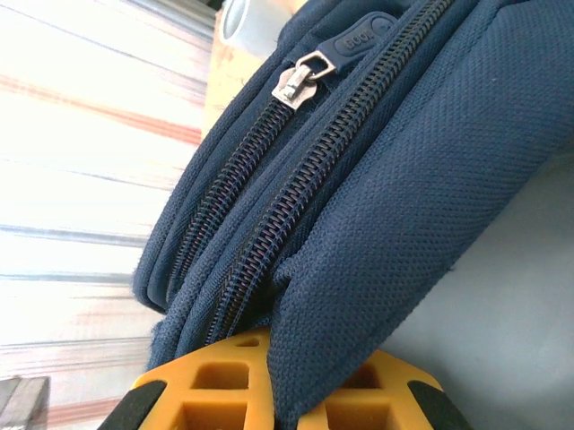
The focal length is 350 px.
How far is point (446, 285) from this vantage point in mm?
251

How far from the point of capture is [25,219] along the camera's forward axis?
0.562 m

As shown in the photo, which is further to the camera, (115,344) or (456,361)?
(115,344)

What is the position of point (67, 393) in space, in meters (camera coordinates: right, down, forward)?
(-0.379, 0.308, 0.595)

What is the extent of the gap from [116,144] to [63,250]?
0.207m

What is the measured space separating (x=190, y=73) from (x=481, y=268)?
0.679 metres

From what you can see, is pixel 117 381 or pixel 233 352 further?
pixel 117 381

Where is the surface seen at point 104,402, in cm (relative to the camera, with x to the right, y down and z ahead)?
(-33.3, 34.2, 62.8)

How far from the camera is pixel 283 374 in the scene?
5.8cm

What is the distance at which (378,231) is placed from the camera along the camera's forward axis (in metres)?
0.059

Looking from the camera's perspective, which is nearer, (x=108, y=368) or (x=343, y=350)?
(x=343, y=350)

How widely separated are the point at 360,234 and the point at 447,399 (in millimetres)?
31

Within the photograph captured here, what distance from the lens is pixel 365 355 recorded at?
0.058 m

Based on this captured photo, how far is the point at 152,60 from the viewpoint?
0.679 metres

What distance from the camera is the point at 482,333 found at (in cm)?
22.9

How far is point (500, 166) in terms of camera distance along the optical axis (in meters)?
0.060

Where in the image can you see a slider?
(296,81)

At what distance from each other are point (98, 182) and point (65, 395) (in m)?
0.371
